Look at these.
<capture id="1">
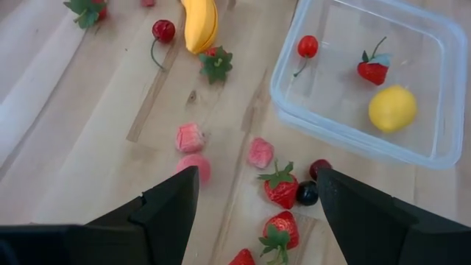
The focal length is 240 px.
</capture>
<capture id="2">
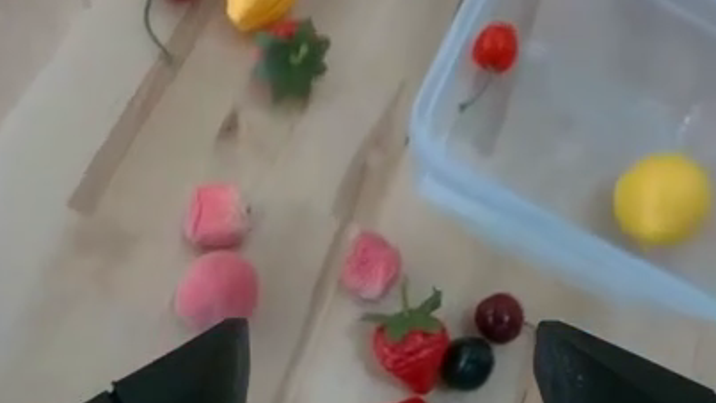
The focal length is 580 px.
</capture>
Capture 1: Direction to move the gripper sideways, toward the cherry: right.
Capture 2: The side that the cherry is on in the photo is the right.
